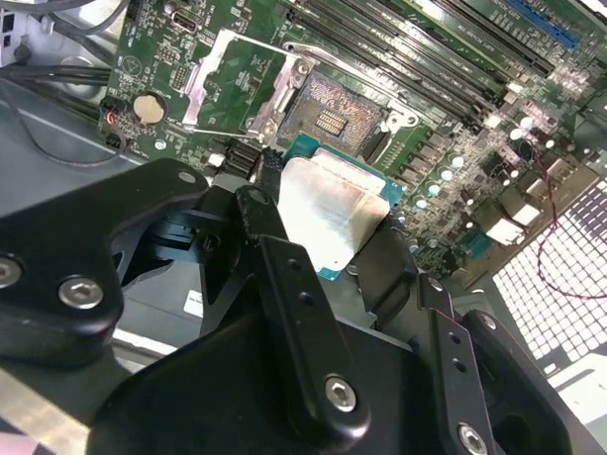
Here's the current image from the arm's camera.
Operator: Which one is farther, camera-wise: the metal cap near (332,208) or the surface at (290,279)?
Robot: metal cap near (332,208)
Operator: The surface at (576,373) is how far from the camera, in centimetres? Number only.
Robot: 21.2
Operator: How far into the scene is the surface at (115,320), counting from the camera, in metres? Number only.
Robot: 0.061
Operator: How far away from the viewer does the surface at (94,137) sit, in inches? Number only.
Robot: 10.9
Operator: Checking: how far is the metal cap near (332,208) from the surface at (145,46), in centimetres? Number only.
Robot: 18.3
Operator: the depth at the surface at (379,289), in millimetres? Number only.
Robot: 132
